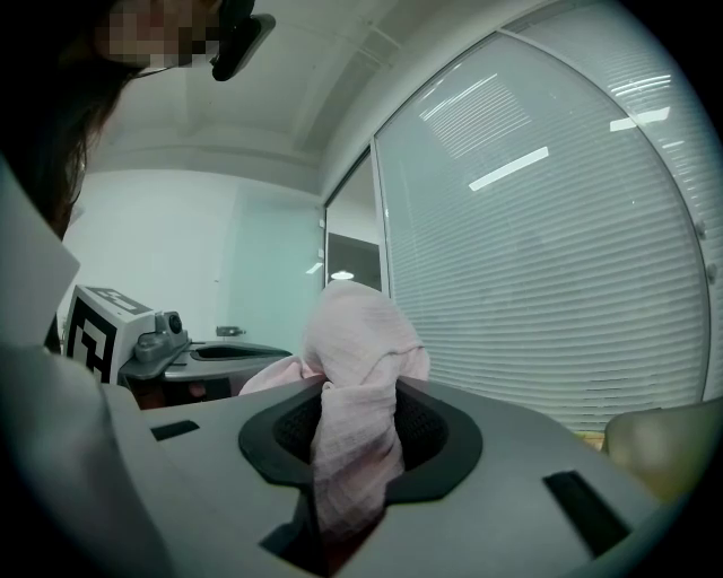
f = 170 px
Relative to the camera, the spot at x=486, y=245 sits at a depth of 0.46 m.
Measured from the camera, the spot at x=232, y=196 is 1.25 m away.
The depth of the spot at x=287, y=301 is 1.42 m.
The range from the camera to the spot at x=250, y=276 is 1.29 m.
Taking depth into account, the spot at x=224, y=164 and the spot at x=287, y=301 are 1.81 m apart.
